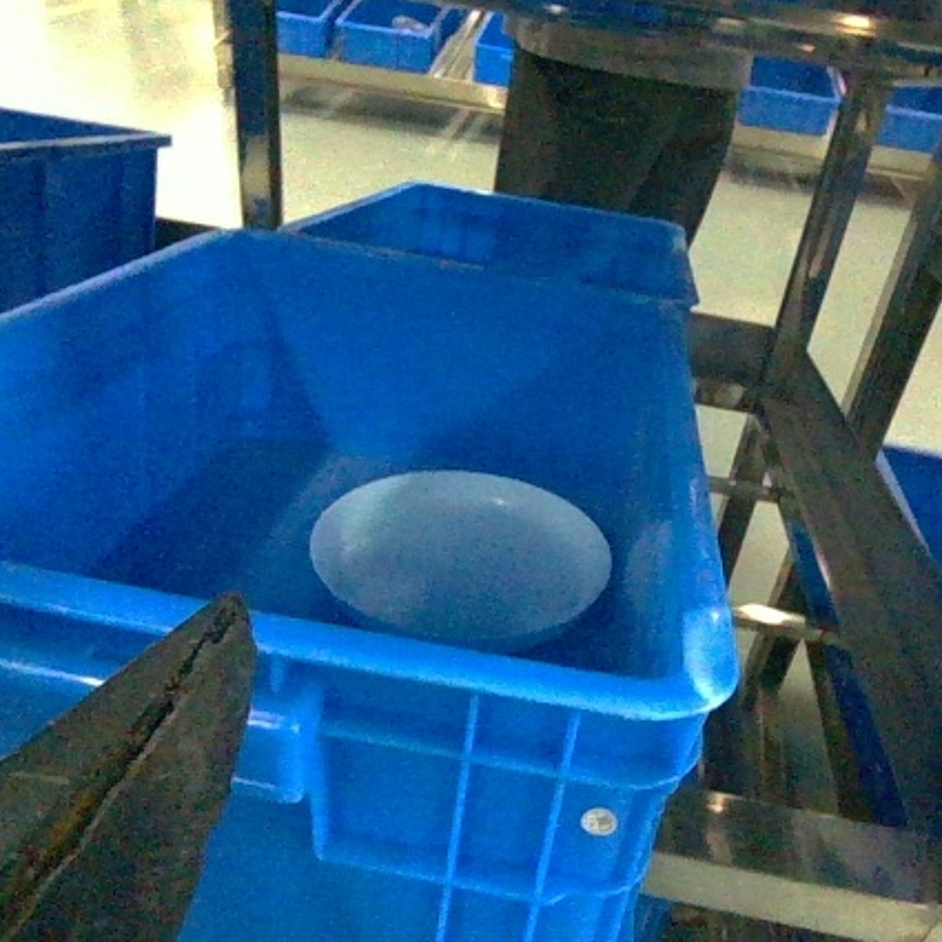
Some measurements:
Along where the gripper points, the separation between its tips and the crate near (x=486, y=710) is 89mm.
The lateral correction needed for the crate near (x=486, y=710) is to the left.
